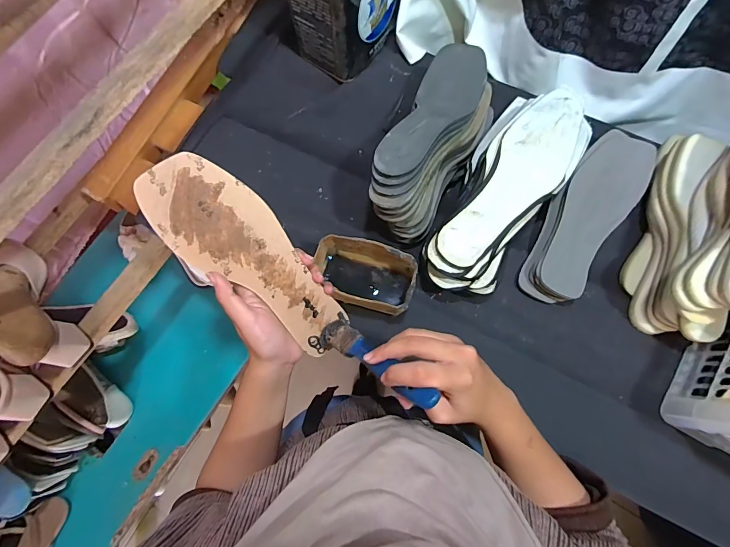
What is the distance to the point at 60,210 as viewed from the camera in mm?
598

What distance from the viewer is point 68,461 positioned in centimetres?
68.6

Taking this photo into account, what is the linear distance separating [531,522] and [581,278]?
322 millimetres

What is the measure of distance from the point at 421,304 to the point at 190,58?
0.533m

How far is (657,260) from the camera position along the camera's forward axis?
485 millimetres

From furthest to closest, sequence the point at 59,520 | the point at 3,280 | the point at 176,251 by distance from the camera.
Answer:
1. the point at 59,520
2. the point at 3,280
3. the point at 176,251

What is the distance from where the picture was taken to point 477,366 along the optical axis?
0.991 feet

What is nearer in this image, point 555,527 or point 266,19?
point 555,527

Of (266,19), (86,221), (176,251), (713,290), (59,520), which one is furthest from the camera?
(86,221)

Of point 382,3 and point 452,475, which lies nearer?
point 452,475

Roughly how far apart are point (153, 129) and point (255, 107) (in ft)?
0.532

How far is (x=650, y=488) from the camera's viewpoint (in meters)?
0.468

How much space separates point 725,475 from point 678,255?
0.885 feet

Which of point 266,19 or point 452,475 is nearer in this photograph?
point 452,475

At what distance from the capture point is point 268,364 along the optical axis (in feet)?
1.169

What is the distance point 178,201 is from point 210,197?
0.027 m

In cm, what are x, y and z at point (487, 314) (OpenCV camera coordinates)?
(16.4, 5.5, 50.0)

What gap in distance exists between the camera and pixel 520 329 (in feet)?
1.615

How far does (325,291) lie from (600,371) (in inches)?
14.32

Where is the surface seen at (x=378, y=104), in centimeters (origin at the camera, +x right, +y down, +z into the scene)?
(2.1, -26.9, 59.4)

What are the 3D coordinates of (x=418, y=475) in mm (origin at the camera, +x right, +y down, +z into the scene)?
(40, 152, 281)

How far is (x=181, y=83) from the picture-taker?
59.0 centimetres

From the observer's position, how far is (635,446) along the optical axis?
1.531 feet
